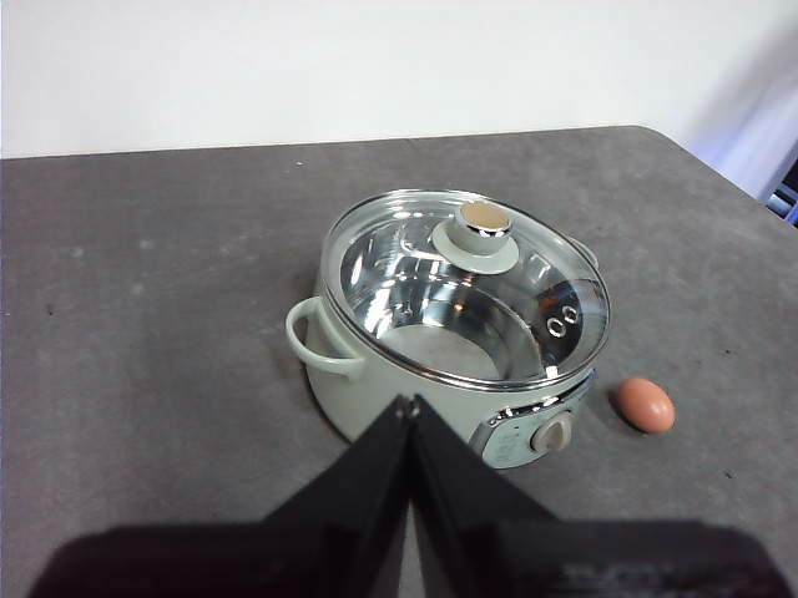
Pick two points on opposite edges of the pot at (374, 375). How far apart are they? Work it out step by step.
Real span ≈ 21.1 cm
Edge pixels: (319, 284), (589, 378)
Span in pixels = √((589 - 319)² + (378 - 284)²) = 286 px
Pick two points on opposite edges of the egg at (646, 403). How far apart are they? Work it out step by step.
Real span ≈ 4.5 cm
Edge pixels: (632, 424), (659, 387)
Span in pixels = √((659 - 632)² + (424 - 387)²) = 46 px
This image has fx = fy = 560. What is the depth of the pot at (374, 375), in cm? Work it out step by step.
Depth = focal length · real span / span in pixels = 560 · 21.1 / 286 = 41.3 cm
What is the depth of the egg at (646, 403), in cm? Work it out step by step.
Depth = focal length · real span / span in pixels = 560 · 4.5 / 46 = 54.8 cm
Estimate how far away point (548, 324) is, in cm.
50.3
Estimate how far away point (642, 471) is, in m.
0.520
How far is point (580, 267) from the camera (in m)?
0.504
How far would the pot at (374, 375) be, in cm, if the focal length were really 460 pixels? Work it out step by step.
Depth = focal length · real span / span in pixels = 460 · 21.1 / 286 = 33.9 cm
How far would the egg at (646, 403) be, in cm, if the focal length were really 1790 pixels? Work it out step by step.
Depth = focal length · real span / span in pixels = 1790 · 4.5 / 46 = 175.1 cm
